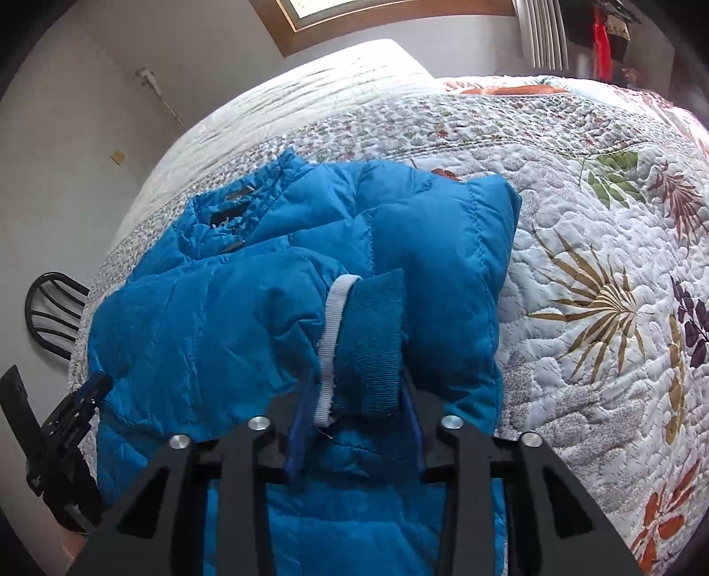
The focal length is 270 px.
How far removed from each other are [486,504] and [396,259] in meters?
0.113

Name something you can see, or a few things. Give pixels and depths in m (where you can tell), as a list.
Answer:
- knit cuff (370, 346): 0.108 m
- chair (53, 310)

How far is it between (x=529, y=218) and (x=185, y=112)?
1.943m

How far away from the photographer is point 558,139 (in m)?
0.203

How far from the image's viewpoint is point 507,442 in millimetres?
67

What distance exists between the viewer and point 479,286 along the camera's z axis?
0.341 feet

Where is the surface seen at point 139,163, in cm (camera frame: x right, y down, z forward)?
(-131.2, -85.3, 111.3)

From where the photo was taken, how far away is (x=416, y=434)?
74mm

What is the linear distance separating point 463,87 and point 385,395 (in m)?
0.443

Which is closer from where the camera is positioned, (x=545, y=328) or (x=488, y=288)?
(x=488, y=288)

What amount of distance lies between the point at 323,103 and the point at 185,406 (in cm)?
47.1

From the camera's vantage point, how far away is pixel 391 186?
0.603 feet

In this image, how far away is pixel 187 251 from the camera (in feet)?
0.861

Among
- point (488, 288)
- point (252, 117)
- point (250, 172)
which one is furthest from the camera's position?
point (252, 117)

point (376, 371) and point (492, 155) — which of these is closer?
point (376, 371)

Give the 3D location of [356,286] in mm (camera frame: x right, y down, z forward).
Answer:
(1, -7, 122)

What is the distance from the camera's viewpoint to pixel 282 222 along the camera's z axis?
0.216 meters

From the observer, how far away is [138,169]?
1108 mm
